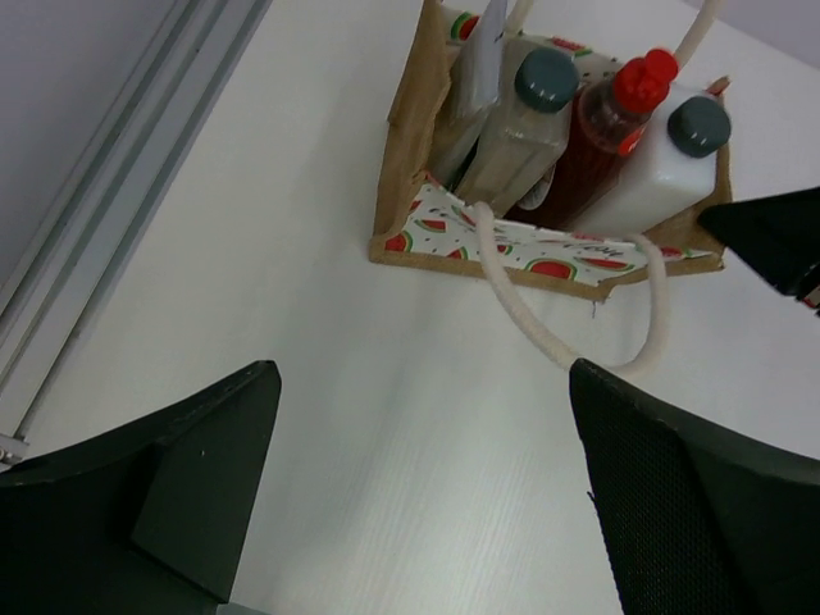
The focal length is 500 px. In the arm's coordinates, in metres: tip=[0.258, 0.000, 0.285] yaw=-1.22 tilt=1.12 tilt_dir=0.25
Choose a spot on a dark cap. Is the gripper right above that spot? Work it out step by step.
Dark cap: pixel (698, 127)
Going straight down, the gripper lands at: (354, 408)
Error right in the picture ~ 0.184 m
Error up in the picture ~ 0.157 m
Picture right, in the arm's axes = (cos(yaw), sin(yaw)) = (cos(-1.22), sin(-1.22)) = (0.344, -0.939)
Picture up, in the arm's axes = (-sin(yaw), cos(yaw)) = (0.939, 0.344)
Move = error right * picture right + error up * picture up = 0.184 * (0.344, -0.939) + 0.157 * (0.939, 0.344) = (0.211, -0.119) m
Goal = tip + move = (0.258, 0.000) + (0.211, -0.119) = (0.469, -0.119) m
Distance to move = sqrt(0.211**2 + (-0.119)**2) = 0.242 m
Lined up (within 0.02 m)? 0.242 >= 0.02, so no
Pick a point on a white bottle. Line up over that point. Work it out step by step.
White bottle: pixel (668, 176)
Going straight down, the gripper lands at: (354, 408)
Error right in the picture ~ 0.175 m
Error up in the picture ~ 0.135 m
Picture right, in the arm's axes = (cos(yaw), sin(yaw)) = (cos(-1.22), sin(-1.22)) = (0.344, -0.939)
Picture up, in the arm's axes = (-sin(yaw), cos(yaw)) = (0.939, 0.344)
Move = error right * picture right + error up * picture up = 0.175 * (0.344, -0.939) + 0.135 * (0.939, 0.344) = (0.187, -0.118) m
Goal = tip + move = (0.258, 0.000) + (0.187, -0.118) = (0.445, -0.118) m
Distance to move = sqrt(0.187**2 + (-0.118)**2) = 0.221 m
Lined up already (within 0.02 m)? 0.221 >= 0.02, so no
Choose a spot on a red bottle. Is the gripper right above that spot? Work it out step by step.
Red bottle: pixel (613, 109)
Going straight down, the gripper lands at: (354, 408)
Error right in the picture ~ 0.130 m
Error up in the picture ~ 0.164 m
Picture right, in the arm's axes = (cos(yaw), sin(yaw)) = (cos(-1.22), sin(-1.22)) = (0.344, -0.939)
Picture up, in the arm's axes = (-sin(yaw), cos(yaw)) = (0.939, 0.344)
Move = error right * picture right + error up * picture up = 0.130 * (0.344, -0.939) + 0.164 * (0.939, 0.344) = (0.199, -0.066) m
Goal = tip + move = (0.258, 0.000) + (0.199, -0.066) = (0.457, -0.066) m
Distance to move = sqrt(0.199**2 + (-0.066)**2) = 0.210 m
Lined up (within 0.02 m)? 0.210 >= 0.02, so no
